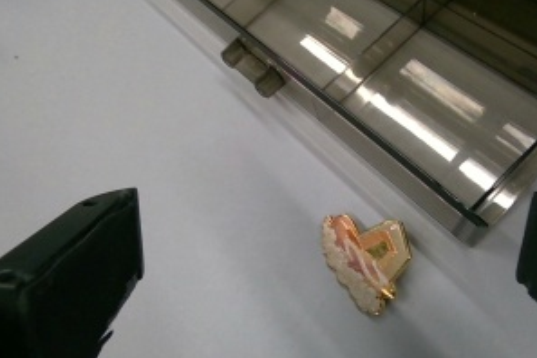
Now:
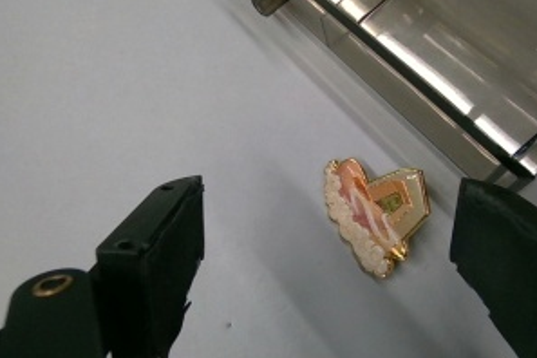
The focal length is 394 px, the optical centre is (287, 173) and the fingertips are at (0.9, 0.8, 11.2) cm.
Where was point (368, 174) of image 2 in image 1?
[359, 227]
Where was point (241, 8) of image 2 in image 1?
[245, 90]
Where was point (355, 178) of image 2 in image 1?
[348, 230]
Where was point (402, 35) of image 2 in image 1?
[377, 111]
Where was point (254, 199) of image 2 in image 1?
[261, 252]
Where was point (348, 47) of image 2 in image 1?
[335, 122]
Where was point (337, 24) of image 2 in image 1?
[324, 104]
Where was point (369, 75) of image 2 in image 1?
[355, 144]
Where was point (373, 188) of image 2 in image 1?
[363, 238]
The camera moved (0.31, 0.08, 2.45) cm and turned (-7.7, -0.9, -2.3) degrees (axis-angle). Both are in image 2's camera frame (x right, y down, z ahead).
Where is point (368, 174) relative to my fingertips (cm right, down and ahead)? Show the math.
Match in image 1: (359, 227)
Lens distortion: small
With the camera's turn undone = (359, 227) rotated by (7.7, 0.9, 2.3) degrees = (364, 177)
Disparity in x = 364 - 368 = -4 px, too small to triangulate
Estimated depth ≈ 12.8 cm
Right of the camera = (x - centre x) * depth / focal length = (368 - 287) * 12.8 / 394 = 2.6 cm
Down from the camera = (y - centre y) * depth / focal length = (174 - 173) * 12.8 / 394 = 0.0 cm
Offset = (right, down, depth) - fingertips = (2.6, 0.0, 12.8) - (0.9, 0.8, 11.2) = (1.7, -0.8, 1.6) cm
Would the fingertips close on that exact spot? no
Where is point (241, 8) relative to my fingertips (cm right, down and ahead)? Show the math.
Match in image 1: (245, 90)
Lens distortion: small
With the camera's turn undone = (245, 90) rotated by (7.7, 0.9, 2.3) degrees = (254, 31)
Disparity in y = 31 - 8 = 23 px
Pixels from centre = 31 - 173 = -142 px
Depth = (focal length * move down - pixels from centre * move ahead) / disparity = (394 * 0.08 - (-142) * 2.45) / 23 = (31.52 - (-347.9)) / 23 = 379.42 / 23 = 16.5 cm
Right of the camera = (x - centre x) * depth / focal length = (241 - 287) * 16.5 / 394 = -1.9 cm
Down from the camera = (y - centre y) * depth / focal length = (8 - 173) * 16.5 / 394 = -6.9 cm
Offset = (right, down, depth) - fingertips = (-1.9, -6.9, 16.5) - (0.9, 0.8, 11.2) = (-2.8, -7.7, 5.3) cm
Would the fingertips close on that exact spot? no
